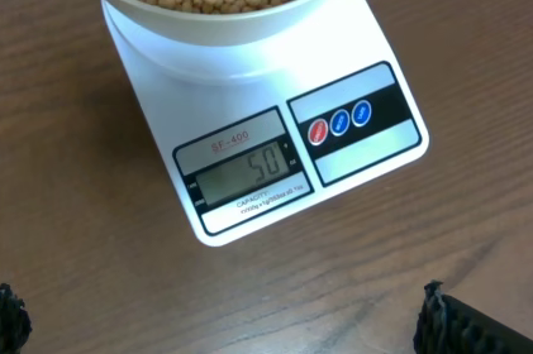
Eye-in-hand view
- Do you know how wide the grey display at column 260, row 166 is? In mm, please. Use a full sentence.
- The grey display at column 260, row 166 is roughly 20 millimeters across.
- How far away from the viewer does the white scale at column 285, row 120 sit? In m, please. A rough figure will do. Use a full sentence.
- Measured from the camera, the white scale at column 285, row 120 is 0.24 meters away.
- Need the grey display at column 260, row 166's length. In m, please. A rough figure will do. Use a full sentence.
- Tip to tip, the grey display at column 260, row 166 measures about 0.05 meters.
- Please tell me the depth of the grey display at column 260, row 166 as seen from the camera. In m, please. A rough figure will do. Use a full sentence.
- The grey display at column 260, row 166 sits 0.24 meters from the camera.
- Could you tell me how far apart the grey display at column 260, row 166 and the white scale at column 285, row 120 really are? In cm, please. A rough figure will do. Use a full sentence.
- The distance separating the grey display at column 260, row 166 and the white scale at column 285, row 120 is roughly 3 centimeters.
